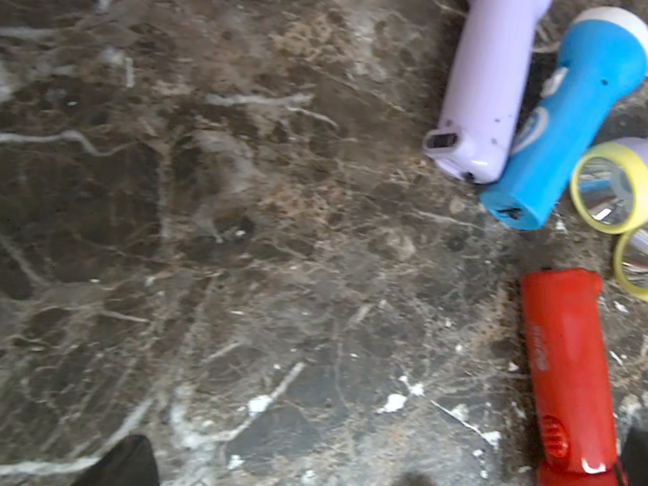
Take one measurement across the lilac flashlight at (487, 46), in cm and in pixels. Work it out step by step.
Real span ≈ 3.6 cm
Edges: (459, 39), (530, 58)
Span in the image = √((530 − 459)² + (58 − 39)²) = 73 px
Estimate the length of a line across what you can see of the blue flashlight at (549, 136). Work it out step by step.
Real span ≈ 12.0 cm
Edges: (496, 218), (632, 13)
Span in the image = √((632 − 496)² + (218 − 13)²) = 246 px
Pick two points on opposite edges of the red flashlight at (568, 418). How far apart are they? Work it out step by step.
Real span ≈ 3.4 cm
Edges: (538, 422), (612, 413)
Span in the image = √((612 − 538)² + (422 − 413)²) = 75 px
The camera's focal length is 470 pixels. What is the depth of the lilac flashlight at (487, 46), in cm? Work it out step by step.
Depth = focal length × real span ÷ span in the image = 470 × 3.6 ÷ 73 = 23.2 cm
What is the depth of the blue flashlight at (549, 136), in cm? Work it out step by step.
Depth = focal length × real span ÷ span in the image = 470 × 12.0 ÷ 246 = 22.9 cm
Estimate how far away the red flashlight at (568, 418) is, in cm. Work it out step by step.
Depth = focal length × real span ÷ span in the image = 470 × 3.4 ÷ 75 = 21.3 cm
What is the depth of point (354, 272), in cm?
22.7
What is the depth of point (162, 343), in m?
0.197
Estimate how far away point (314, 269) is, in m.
0.221
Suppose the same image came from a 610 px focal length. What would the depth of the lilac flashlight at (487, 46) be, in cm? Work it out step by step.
Depth = focal length × real span ÷ span in the image = 610 × 3.6 ÷ 73 = 30.1 cm
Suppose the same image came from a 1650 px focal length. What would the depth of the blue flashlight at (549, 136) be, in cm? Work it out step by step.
Depth = focal length × real span ÷ span in the image = 1650 × 12.0 ÷ 246 = 80.5 cm
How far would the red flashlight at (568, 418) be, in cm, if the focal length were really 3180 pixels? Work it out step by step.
Depth = focal length × real span ÷ span in the image = 3180 × 3.4 ÷ 75 = 144.2 cm
